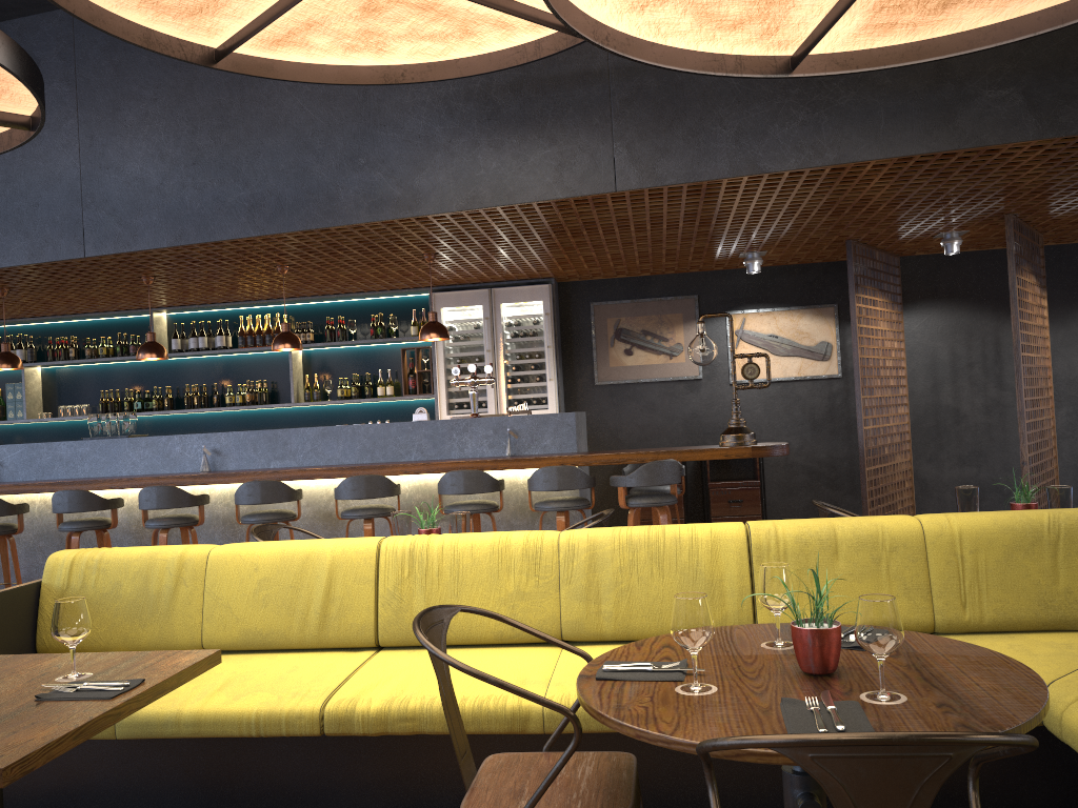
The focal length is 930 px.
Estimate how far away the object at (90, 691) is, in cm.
231.3
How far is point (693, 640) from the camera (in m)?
2.00
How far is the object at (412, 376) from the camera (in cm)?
922.4
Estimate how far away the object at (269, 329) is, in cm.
937.0
